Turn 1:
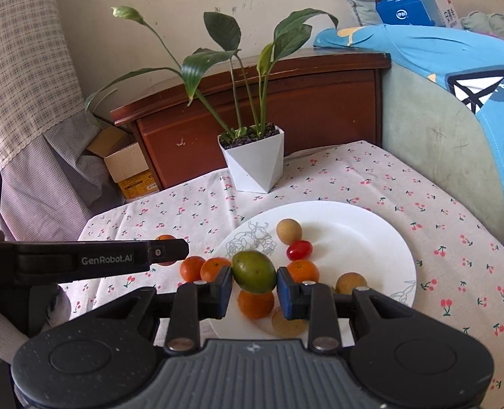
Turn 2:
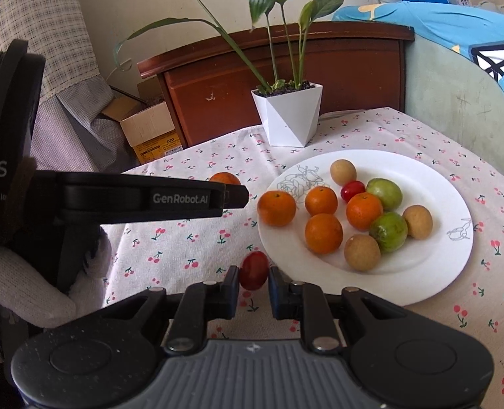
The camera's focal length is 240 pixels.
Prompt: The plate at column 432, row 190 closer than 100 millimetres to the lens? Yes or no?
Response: No

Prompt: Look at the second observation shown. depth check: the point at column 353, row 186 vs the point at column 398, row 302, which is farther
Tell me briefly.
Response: The farther one is the point at column 353, row 186.

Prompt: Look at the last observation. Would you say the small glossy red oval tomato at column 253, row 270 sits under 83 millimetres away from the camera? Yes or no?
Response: No

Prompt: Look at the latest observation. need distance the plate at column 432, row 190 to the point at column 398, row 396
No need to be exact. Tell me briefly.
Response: The distance is about 240 millimetres.

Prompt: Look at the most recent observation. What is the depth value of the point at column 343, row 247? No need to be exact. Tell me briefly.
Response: 190 millimetres from the camera.

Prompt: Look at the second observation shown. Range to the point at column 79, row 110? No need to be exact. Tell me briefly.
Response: About 405 millimetres from the camera.

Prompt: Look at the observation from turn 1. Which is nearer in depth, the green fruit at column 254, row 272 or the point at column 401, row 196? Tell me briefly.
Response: The green fruit at column 254, row 272 is the nearer one.

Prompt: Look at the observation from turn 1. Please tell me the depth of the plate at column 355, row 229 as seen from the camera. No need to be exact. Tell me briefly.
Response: Maybe 257 millimetres.

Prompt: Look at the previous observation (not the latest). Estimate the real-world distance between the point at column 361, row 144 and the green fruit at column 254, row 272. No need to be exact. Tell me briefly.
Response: About 398 millimetres apart.

